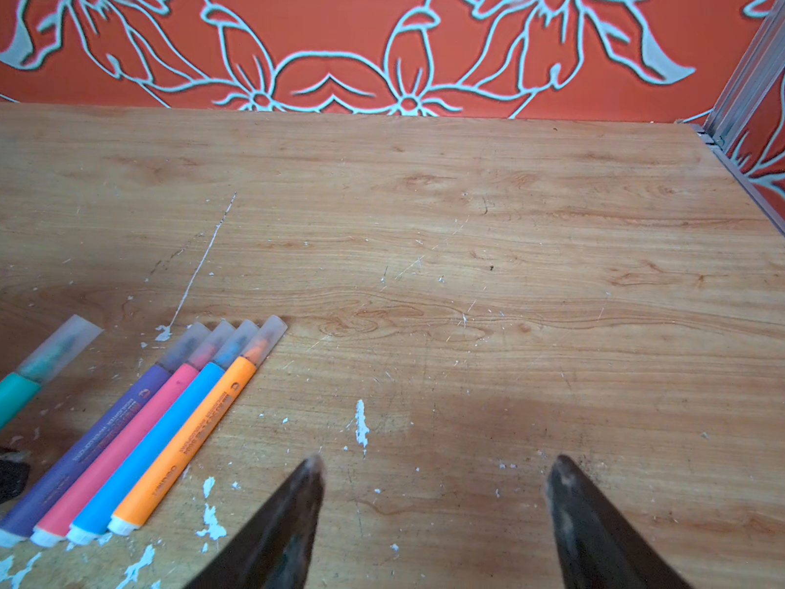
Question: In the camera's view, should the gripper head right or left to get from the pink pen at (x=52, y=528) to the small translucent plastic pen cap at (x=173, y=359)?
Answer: Right.

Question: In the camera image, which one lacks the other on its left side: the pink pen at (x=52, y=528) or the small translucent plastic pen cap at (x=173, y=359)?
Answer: The pink pen.

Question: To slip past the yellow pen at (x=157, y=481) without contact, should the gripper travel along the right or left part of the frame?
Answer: Right.

